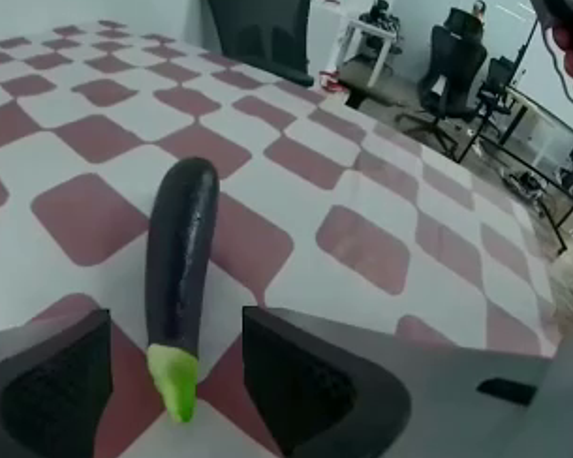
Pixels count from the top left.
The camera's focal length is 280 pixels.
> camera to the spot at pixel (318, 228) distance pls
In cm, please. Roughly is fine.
About 25 centimeters.
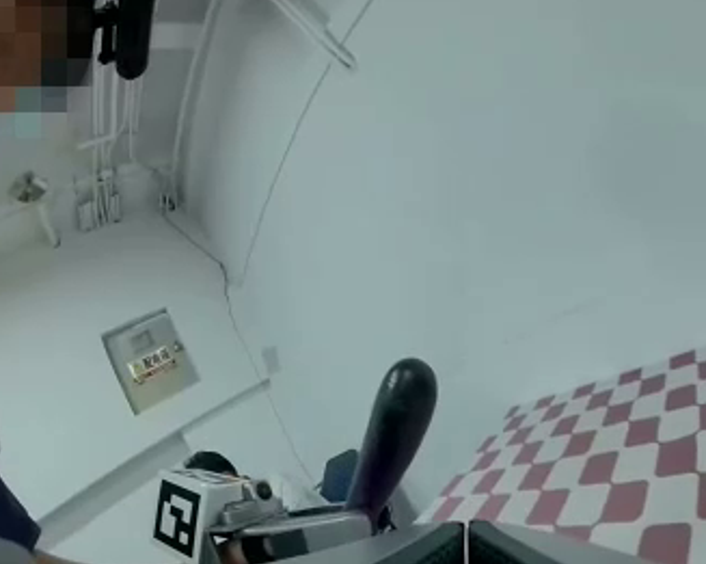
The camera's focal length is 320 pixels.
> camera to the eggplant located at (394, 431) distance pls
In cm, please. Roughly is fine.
About 21 centimeters.
